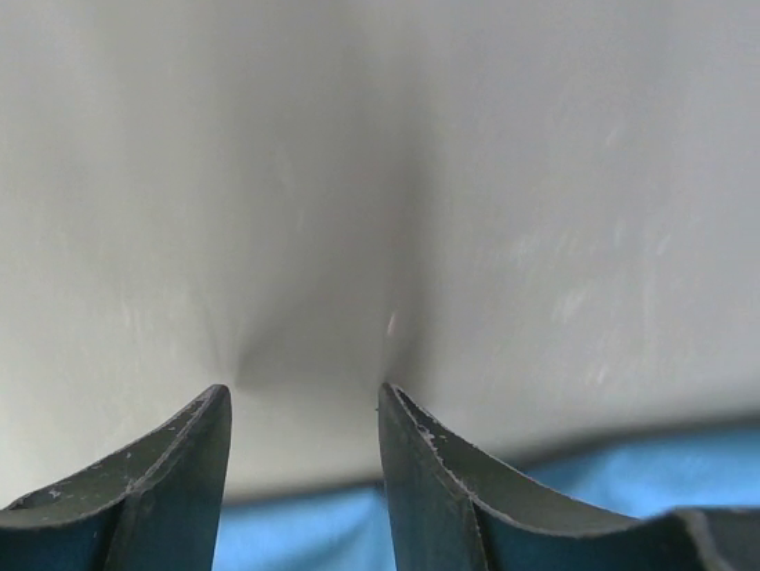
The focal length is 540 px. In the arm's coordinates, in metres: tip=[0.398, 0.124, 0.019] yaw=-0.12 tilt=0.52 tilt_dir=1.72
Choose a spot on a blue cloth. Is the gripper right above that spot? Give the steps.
Blue cloth: at (304, 566)
Going straight down, the gripper lands at: (306, 388)
Offset right in the picture: about -0.001 m
Offset up in the picture: about -0.071 m
Picture right, in the arm's axes = (cos(yaw), sin(yaw)) = (cos(-0.12), sin(-0.12)) = (0.993, -0.120)
Picture up, in the arm's axes = (-sin(yaw), cos(yaw)) = (0.120, 0.993)
Move = offset right * picture right + offset up * picture up = -0.001 * (0.993, -0.120) + (-0.071) * (0.120, 0.993) = (-0.010, -0.070) m
Goal = tip + move = (0.398, 0.124) + (-0.010, -0.070) = (0.388, 0.054) m
Distance to move = sqrt((-0.010)^2 + (-0.070)^2) = 0.071 m
Lined up (within 0.02 m)? 0.071 >= 0.02, so no
